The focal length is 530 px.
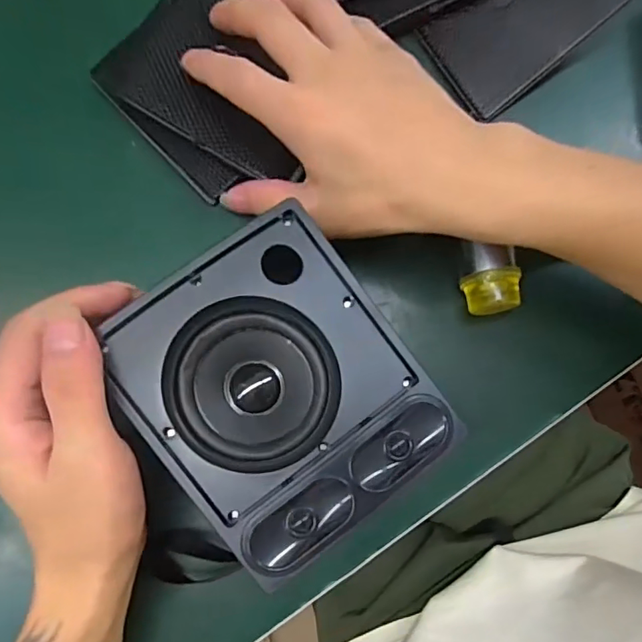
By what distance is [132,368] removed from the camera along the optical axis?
242 mm

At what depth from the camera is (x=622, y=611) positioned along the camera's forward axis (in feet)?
1.043

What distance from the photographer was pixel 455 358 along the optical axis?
335 mm

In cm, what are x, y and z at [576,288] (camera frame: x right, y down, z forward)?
(16.0, -2.0, 32.8)

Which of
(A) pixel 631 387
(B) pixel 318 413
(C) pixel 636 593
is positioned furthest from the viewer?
(A) pixel 631 387

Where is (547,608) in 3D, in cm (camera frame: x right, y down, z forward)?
(16.6, 20.9, 35.1)

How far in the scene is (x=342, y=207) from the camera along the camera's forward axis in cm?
27.6

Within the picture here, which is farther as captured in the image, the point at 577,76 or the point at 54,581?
the point at 577,76

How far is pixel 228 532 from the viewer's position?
0.229 m

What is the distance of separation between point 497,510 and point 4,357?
378mm

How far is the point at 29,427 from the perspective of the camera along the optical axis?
22.3cm

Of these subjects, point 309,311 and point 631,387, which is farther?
point 631,387

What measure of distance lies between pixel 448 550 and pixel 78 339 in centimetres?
35.9

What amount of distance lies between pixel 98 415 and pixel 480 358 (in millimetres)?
223

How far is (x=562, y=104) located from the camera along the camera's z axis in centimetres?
40.5

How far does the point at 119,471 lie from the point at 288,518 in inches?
2.92

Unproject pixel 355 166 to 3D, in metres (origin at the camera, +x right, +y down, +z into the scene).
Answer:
(0.018, -0.071, 0.268)

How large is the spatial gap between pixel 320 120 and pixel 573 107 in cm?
23.3

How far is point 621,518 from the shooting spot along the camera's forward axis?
423 millimetres

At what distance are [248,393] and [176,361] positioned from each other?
1.51 inches

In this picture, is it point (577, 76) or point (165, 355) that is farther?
point (577, 76)

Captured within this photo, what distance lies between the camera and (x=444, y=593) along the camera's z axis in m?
0.388

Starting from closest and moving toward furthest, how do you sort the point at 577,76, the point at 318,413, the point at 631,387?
the point at 318,413 < the point at 577,76 < the point at 631,387
